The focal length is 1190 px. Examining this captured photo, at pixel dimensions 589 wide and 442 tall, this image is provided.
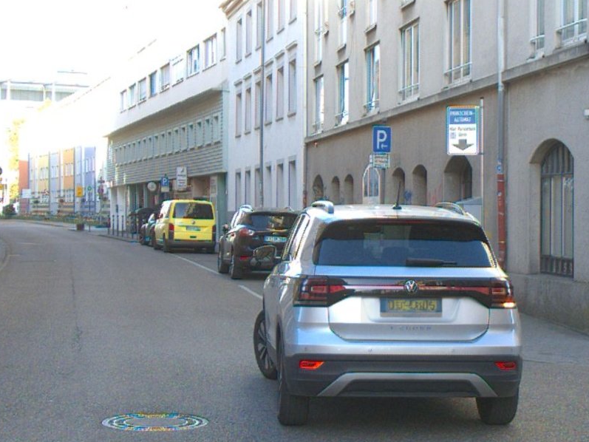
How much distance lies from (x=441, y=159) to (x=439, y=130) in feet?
1.72

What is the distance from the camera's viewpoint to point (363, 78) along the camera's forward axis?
29071 mm

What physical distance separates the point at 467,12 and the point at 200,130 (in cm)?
3619

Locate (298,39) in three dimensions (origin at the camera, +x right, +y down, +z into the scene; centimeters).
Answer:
(12, -552, 3813)

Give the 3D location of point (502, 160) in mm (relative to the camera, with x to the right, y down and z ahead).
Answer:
(3314, -918, 18963)

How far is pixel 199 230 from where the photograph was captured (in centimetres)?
4390

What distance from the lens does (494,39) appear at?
19.6 metres

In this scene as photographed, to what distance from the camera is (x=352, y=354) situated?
26.0 ft

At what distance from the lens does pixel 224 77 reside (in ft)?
173

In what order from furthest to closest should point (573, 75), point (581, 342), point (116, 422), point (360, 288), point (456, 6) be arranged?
point (456, 6)
point (573, 75)
point (581, 342)
point (116, 422)
point (360, 288)

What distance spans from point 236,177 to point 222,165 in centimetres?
199

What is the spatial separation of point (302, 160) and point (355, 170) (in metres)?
7.15

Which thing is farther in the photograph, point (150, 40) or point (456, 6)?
point (150, 40)

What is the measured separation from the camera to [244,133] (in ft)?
158

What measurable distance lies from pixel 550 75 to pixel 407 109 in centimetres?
759

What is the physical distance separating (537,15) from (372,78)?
11.0 metres

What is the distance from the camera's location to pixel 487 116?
1966 centimetres

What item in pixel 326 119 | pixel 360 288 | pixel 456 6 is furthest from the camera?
pixel 326 119

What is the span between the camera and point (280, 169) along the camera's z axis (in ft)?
136

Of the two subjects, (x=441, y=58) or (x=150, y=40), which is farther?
(x=150, y=40)

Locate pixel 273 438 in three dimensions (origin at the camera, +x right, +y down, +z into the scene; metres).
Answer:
(-0.15, 1.41, 8.11)

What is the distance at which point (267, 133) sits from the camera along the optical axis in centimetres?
4349

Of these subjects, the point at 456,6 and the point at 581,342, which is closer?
the point at 581,342
